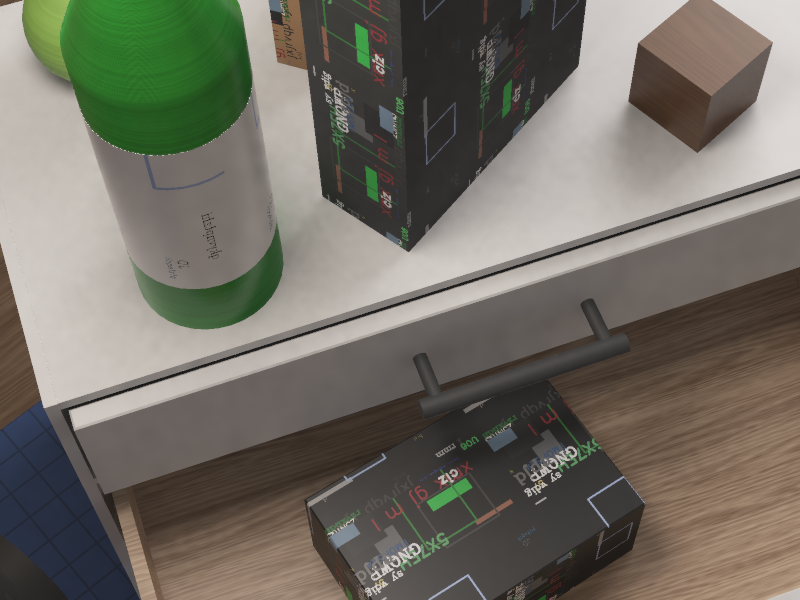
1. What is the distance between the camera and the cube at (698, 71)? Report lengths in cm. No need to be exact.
~79 centimetres
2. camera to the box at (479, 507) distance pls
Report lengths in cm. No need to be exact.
~84 centimetres
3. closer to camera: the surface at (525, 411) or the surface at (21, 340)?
the surface at (525, 411)
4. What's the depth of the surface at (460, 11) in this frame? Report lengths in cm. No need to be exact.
~68 centimetres
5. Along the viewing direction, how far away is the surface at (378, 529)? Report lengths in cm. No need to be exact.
~84 centimetres
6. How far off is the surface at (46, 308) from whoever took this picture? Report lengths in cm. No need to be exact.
~79 centimetres
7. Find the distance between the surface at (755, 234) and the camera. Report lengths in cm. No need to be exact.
~84 centimetres
